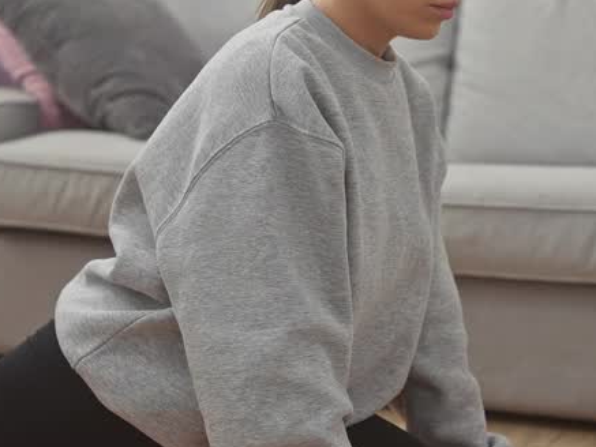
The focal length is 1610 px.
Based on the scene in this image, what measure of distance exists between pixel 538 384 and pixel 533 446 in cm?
16

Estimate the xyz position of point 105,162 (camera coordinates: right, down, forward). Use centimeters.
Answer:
(-37, -12, 309)

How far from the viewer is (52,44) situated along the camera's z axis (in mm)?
3400

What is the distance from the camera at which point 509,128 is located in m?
3.28

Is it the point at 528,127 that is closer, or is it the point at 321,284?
the point at 321,284

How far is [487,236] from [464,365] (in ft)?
3.11

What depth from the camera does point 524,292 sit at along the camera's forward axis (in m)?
2.85

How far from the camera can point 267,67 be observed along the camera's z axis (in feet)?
5.30

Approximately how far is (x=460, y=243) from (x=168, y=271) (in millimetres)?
1294

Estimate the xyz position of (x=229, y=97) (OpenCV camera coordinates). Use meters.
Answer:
(-0.07, -0.13, 1.61)

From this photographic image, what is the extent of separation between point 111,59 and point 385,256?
1759mm

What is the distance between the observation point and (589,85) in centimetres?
324

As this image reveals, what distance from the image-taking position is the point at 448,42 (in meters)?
3.48

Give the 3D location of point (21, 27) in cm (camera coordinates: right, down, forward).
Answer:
(-59, -42, 344)

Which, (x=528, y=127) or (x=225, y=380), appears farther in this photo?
(x=528, y=127)

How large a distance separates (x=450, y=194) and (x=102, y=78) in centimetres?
87

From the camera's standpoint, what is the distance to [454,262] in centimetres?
284

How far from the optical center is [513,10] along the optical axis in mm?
3373

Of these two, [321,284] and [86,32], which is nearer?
[321,284]

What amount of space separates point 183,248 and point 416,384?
0.43 meters

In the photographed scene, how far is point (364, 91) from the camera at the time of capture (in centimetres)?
170
